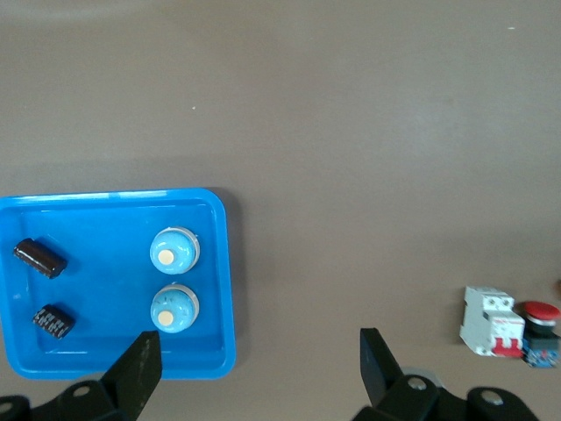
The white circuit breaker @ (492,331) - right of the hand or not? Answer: yes
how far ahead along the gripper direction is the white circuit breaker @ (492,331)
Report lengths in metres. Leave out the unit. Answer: 0.216
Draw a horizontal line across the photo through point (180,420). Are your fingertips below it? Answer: no
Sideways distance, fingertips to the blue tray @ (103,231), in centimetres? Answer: 23.8 left
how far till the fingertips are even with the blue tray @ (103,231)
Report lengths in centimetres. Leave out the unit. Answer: 31.5
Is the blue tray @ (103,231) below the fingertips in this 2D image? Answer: no
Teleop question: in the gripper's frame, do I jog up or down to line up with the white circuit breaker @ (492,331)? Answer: down
